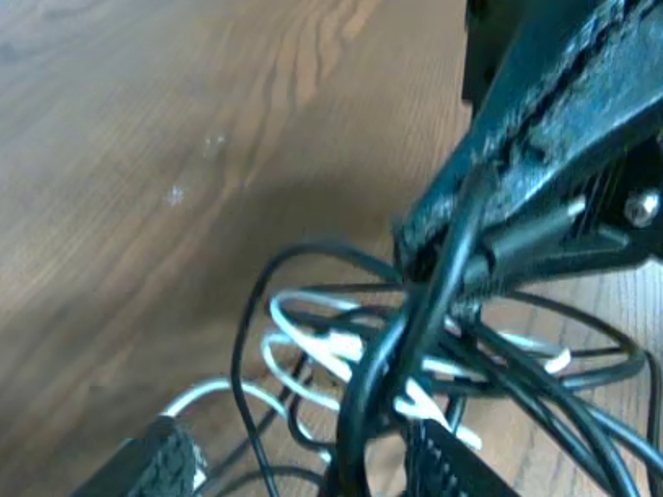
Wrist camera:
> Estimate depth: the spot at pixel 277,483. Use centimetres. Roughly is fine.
Approximately 29 centimetres.
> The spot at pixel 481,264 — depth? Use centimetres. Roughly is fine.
Around 11 centimetres.
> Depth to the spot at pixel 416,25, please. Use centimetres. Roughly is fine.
58 centimetres, roughly.
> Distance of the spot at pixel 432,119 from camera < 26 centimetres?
nope
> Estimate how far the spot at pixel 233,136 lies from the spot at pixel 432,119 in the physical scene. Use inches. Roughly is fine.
About 7 inches.
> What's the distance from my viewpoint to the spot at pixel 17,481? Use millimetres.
The depth is 269 millimetres.
